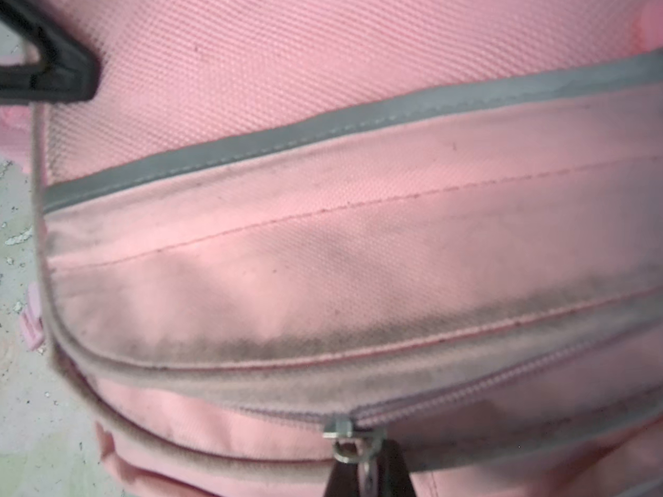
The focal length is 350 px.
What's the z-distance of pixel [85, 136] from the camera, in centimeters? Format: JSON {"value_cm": 12.3}
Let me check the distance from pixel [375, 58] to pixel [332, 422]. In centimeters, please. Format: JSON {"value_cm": 8.8}
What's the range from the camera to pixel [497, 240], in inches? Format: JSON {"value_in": 3.1}
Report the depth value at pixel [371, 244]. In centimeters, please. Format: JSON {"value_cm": 8.8}
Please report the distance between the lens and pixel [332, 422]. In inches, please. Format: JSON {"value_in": 3.6}
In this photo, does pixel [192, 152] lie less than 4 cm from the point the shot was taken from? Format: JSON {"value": false}
